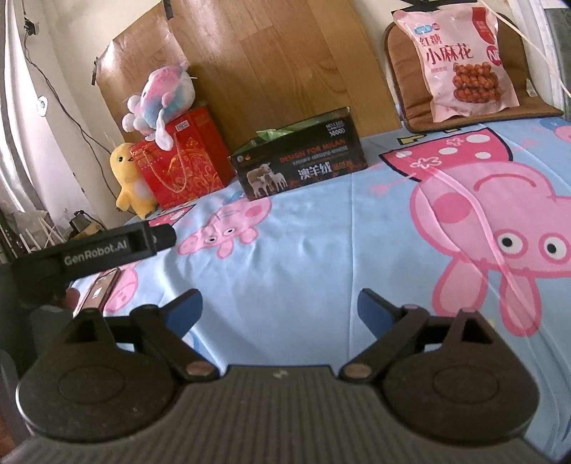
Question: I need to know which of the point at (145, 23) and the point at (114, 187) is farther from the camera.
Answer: point at (114, 187)

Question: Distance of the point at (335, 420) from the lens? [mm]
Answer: 41

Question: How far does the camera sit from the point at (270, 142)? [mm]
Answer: 368

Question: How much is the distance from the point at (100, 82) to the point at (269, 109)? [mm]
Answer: 565

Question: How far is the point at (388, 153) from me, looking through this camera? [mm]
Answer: 374

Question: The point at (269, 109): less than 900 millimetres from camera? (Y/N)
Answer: Y

